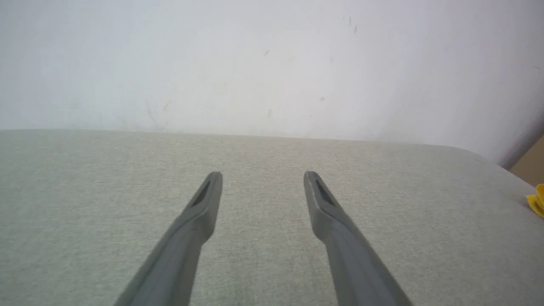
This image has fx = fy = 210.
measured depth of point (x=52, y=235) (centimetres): 15.8
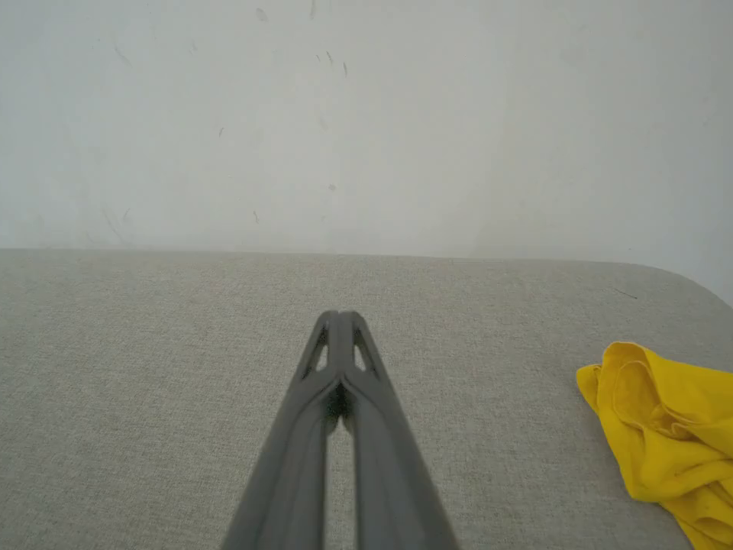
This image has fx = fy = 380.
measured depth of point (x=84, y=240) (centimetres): 65.4
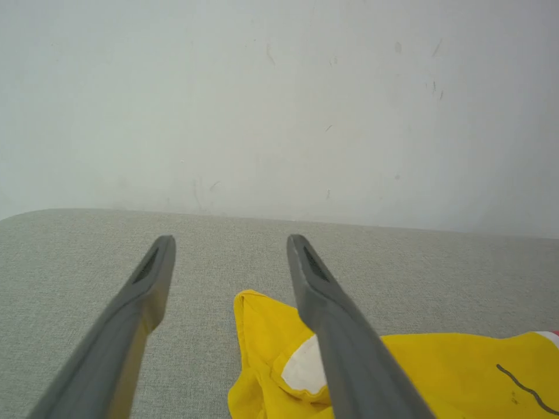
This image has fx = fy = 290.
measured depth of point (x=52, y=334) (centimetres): 20.5
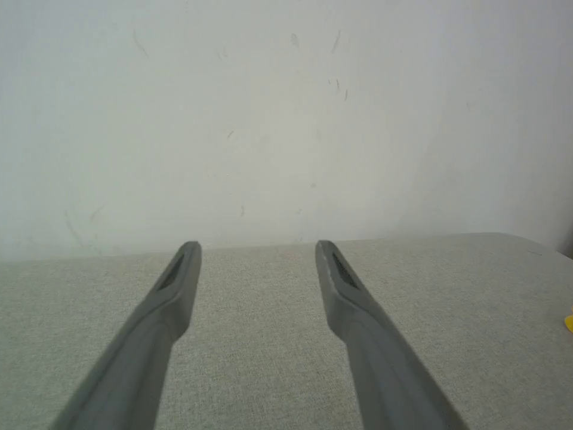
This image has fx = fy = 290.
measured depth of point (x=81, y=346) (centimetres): 20.3
